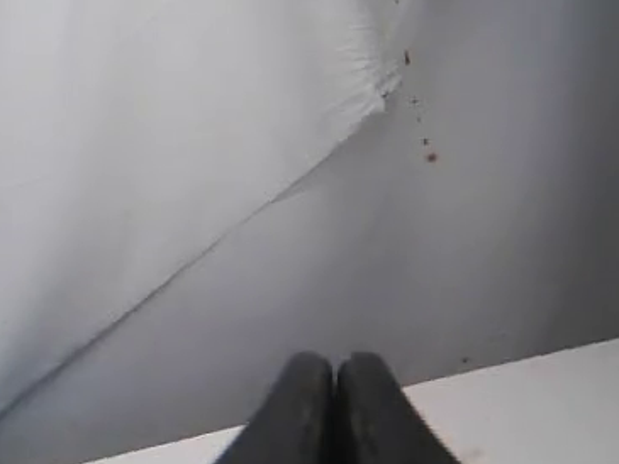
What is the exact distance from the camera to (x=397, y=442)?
0.089 meters

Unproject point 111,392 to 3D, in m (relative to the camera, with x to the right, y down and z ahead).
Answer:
(-0.174, 0.140, 0.739)

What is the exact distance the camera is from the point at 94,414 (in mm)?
744

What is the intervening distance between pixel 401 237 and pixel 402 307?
64 mm

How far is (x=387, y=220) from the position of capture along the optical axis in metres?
0.706

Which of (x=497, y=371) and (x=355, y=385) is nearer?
(x=355, y=385)

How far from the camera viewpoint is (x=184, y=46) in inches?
25.62

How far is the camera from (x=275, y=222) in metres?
0.700

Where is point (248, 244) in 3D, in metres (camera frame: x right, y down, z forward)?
(-0.051, 0.011, 0.705)

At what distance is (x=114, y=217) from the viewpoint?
688mm

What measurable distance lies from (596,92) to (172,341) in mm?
414

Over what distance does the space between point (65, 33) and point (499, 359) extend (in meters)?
0.459

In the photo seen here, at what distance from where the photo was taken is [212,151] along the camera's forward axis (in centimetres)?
67.5

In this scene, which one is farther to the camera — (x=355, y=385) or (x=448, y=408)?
(x=448, y=408)

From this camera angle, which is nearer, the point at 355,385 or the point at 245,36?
the point at 355,385

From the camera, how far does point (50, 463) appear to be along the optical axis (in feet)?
2.482

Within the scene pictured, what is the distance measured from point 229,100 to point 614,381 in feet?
1.169

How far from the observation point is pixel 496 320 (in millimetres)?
739

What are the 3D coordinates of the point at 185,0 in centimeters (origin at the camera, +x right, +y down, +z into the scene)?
(-9.5, -17.8, 64.1)

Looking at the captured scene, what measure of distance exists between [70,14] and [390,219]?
0.303 metres

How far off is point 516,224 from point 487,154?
67 mm
